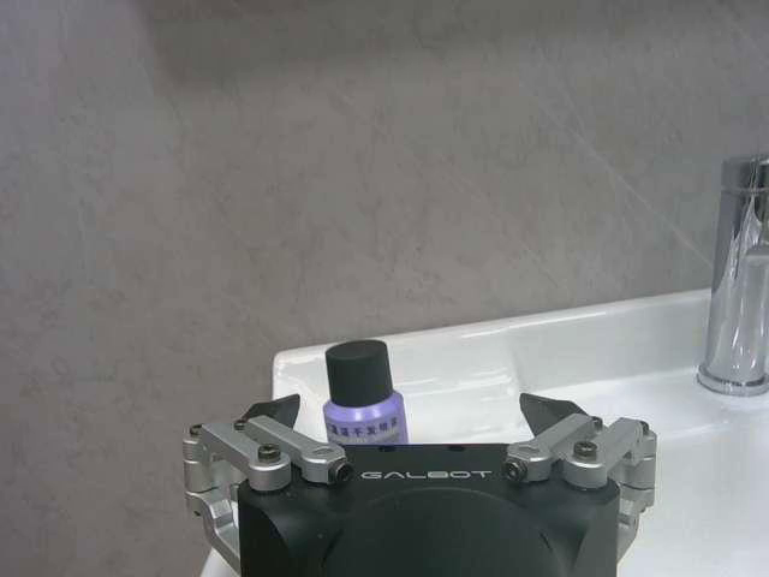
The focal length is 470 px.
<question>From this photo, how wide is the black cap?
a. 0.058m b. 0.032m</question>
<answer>b.</answer>
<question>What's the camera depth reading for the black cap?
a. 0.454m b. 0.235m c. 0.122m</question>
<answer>b.</answer>
